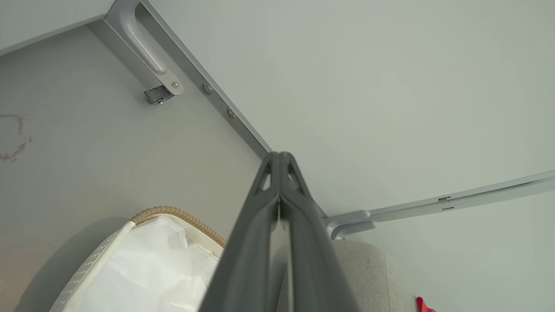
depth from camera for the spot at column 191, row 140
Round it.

25 inches

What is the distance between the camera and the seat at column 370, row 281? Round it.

21 inches

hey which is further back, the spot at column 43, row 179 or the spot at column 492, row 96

the spot at column 492, row 96

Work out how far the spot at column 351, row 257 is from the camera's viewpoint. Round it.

24 inches

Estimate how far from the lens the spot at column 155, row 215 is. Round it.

14 inches

